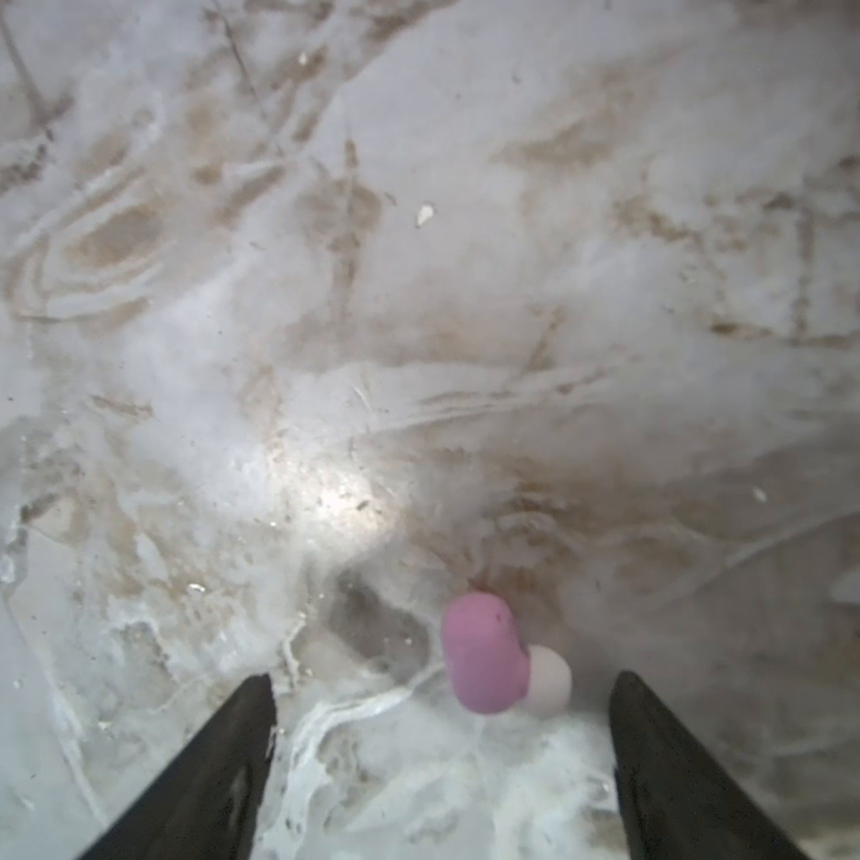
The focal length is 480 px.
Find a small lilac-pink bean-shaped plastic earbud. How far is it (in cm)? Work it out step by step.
Position in the image: (479, 613)
Opposite edges: (446, 665), (520, 640)
Span in pixels = √((520 - 446)² + (665 - 640)²) = 78 px
True span ≈ 1.5 cm
Depth = focal length · true span / span in pixels = 480 · 1.5 / 78 = 9.2 cm
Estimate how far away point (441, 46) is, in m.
0.085
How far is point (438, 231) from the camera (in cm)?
9.1
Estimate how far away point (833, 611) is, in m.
0.084
